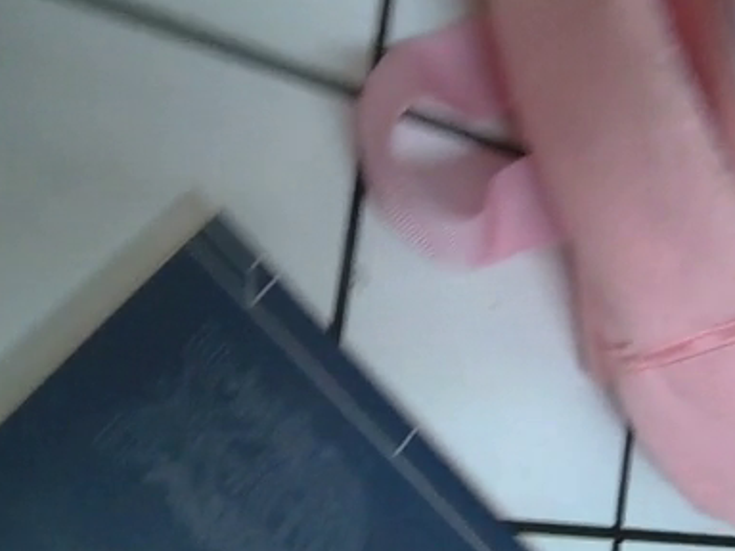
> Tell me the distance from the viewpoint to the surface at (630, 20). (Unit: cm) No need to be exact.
That's 16 cm.
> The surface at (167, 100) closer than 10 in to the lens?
Yes.
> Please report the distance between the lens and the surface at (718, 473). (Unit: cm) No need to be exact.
Its depth is about 20 cm.
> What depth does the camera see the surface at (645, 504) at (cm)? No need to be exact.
About 22 cm from the camera.
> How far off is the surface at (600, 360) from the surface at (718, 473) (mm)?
Approximately 45 mm.
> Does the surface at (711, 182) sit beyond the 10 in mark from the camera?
No.
